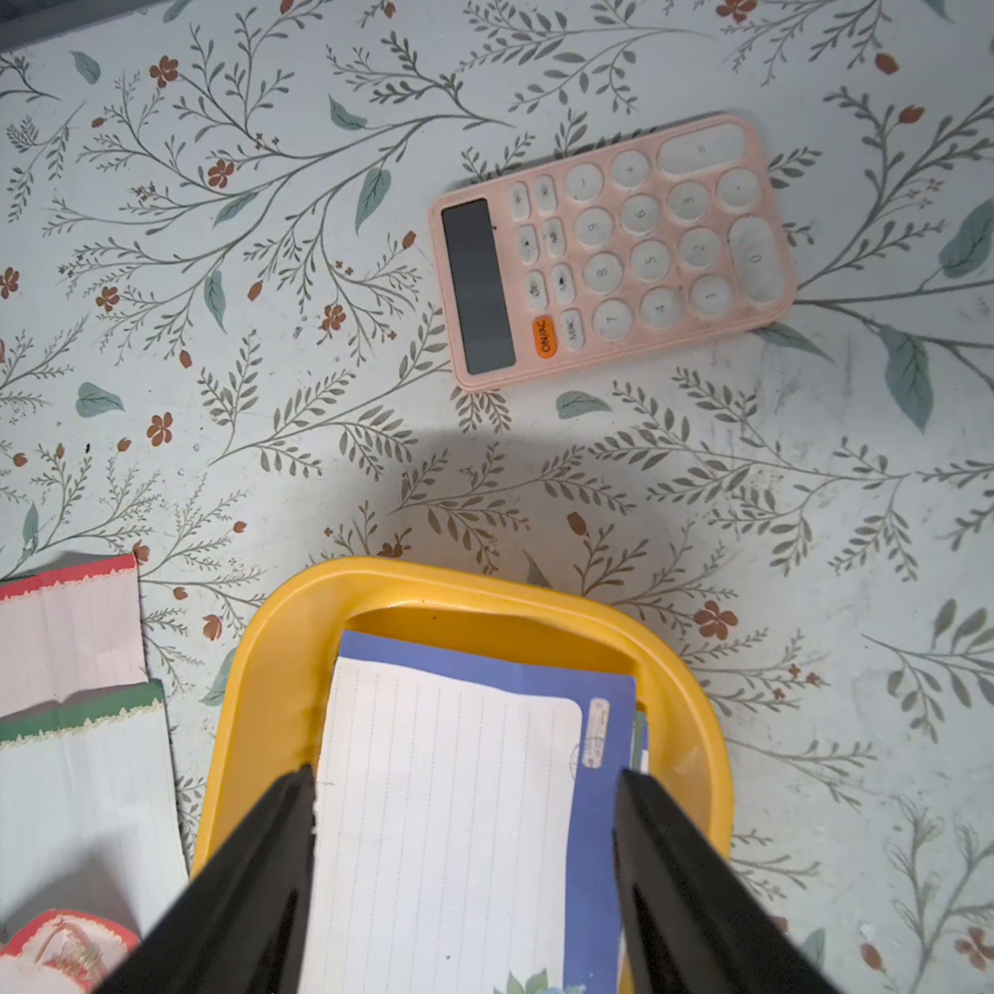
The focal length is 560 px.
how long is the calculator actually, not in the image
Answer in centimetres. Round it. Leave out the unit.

14

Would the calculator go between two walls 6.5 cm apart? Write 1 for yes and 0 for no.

0

